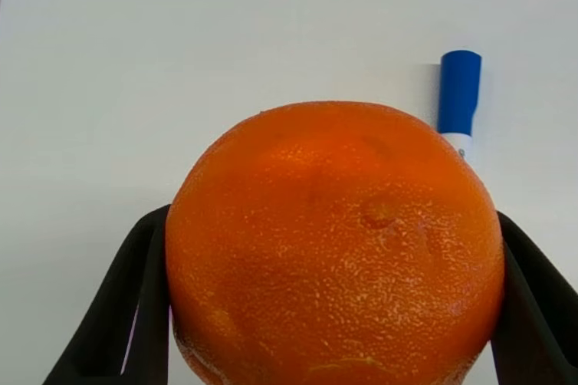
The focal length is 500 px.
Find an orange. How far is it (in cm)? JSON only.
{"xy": [335, 255], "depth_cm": 8.2}
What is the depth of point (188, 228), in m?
0.094
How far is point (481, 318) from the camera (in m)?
0.089
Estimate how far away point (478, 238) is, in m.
0.089
